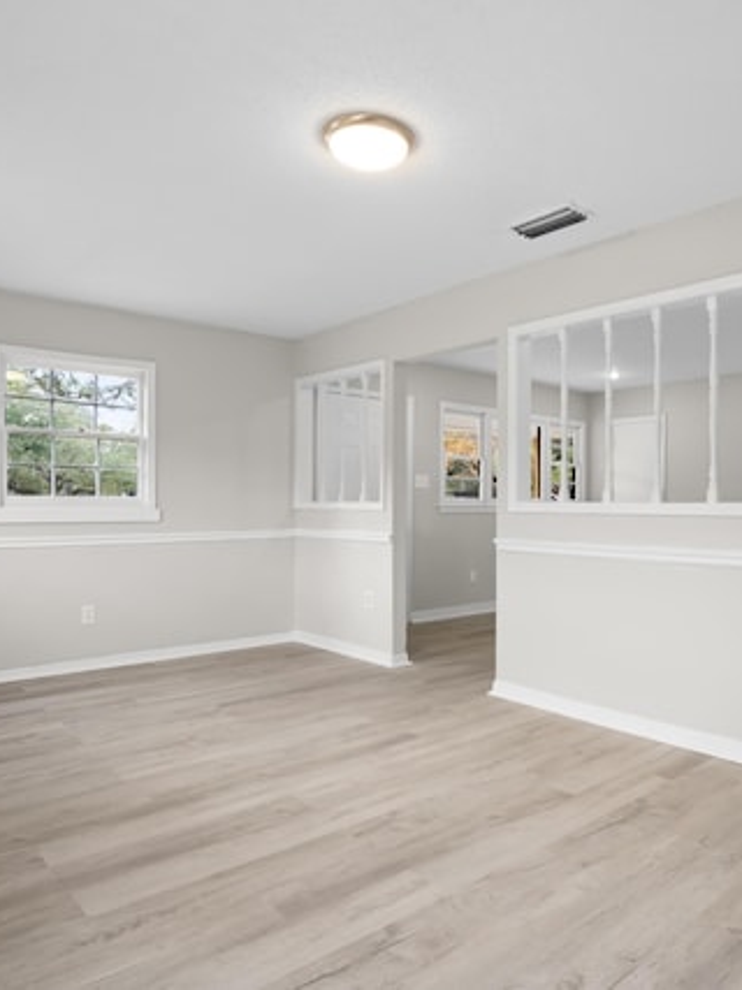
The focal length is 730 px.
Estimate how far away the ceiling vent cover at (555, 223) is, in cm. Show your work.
Edges: (516, 234), (583, 211)
Physical span ≈ 34.9 cm
Span in pixels = √((583 − 516)² + (234 − 211)²) = 71 px
Distance = focal length × physical span / span in pixels = 730 × 34.9 / 71 = 358.8 cm
